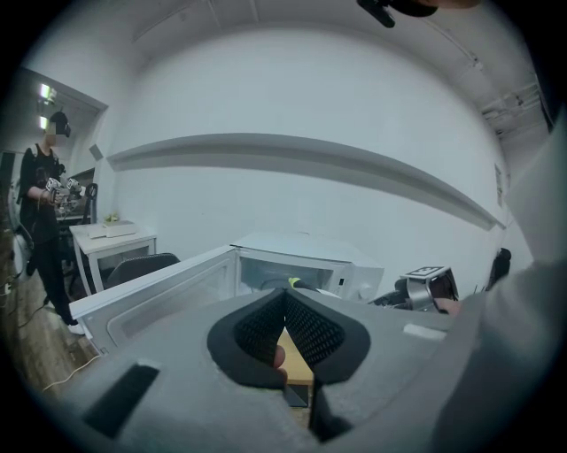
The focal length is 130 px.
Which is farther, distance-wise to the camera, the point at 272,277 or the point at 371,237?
the point at 371,237

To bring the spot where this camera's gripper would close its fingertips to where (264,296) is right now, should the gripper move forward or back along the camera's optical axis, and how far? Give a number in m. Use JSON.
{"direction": "back", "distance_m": 0.020}

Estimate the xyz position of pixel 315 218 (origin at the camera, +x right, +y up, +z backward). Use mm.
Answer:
(192, 40, -808)

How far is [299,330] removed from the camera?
0.273ft

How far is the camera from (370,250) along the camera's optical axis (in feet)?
2.674

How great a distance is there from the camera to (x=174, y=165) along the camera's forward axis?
31.45 inches

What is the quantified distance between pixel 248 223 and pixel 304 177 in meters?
0.450

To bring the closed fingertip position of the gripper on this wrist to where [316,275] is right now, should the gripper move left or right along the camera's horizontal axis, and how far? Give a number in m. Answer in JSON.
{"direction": "right", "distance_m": 0.136}

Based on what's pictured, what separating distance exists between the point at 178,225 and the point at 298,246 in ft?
3.044

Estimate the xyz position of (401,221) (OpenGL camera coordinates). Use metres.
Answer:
(0.853, 0.028, -0.792)

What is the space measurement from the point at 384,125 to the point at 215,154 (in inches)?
42.63

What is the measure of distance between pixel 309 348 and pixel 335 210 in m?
0.806

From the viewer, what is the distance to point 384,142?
23.07 inches

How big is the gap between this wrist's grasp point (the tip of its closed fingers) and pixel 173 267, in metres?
0.231

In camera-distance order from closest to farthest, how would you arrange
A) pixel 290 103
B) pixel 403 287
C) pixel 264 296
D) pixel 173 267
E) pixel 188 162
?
pixel 264 296 < pixel 403 287 < pixel 173 267 < pixel 290 103 < pixel 188 162

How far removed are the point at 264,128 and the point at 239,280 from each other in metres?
0.722

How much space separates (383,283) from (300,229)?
2.540 feet

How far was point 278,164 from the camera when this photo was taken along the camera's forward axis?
0.783m

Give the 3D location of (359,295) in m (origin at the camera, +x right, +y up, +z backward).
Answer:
(0.217, -0.206, -0.333)

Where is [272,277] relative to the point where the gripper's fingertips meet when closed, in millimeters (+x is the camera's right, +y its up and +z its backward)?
(-66, -194, -498)

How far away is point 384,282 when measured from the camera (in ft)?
2.742

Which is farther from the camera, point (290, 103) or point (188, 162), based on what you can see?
point (188, 162)

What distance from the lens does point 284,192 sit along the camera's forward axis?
2.621ft

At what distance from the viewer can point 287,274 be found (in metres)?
0.633

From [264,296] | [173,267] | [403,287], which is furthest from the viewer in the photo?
[173,267]

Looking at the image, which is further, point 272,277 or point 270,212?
point 270,212

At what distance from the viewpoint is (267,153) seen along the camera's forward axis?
2.548ft
